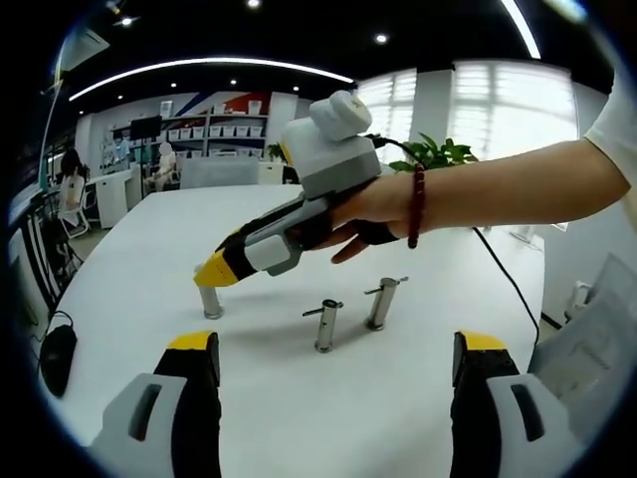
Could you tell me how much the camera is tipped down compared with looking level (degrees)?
about 23 degrees
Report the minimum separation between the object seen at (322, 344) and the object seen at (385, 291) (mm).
about 49 millimetres
